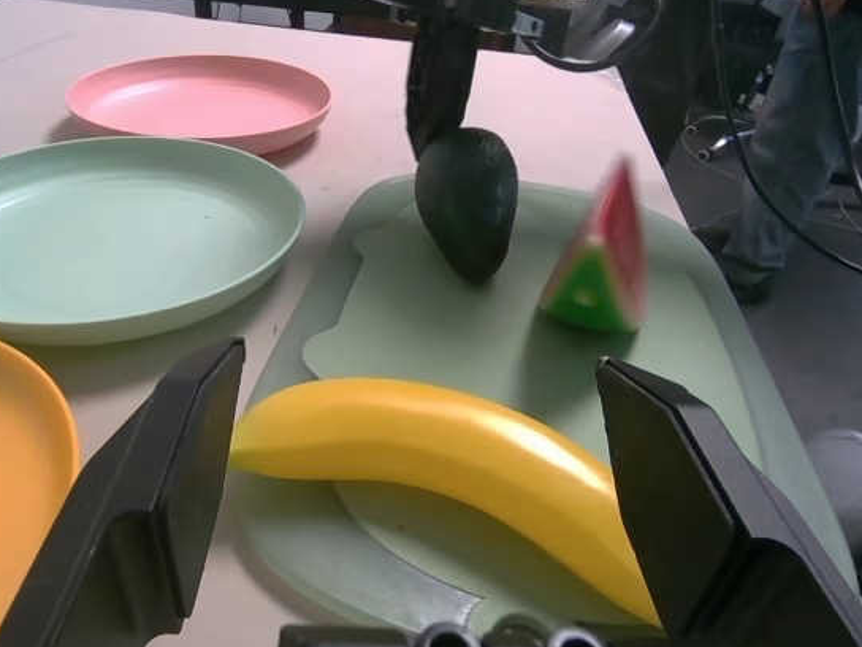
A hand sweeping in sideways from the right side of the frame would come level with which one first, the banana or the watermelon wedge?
the watermelon wedge
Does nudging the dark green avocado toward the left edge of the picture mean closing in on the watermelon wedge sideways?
no
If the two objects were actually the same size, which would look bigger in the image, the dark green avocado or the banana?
the banana
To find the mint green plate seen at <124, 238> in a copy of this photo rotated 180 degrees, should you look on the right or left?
right
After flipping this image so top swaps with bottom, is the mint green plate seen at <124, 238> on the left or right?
left
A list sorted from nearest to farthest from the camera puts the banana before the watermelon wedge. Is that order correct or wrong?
correct
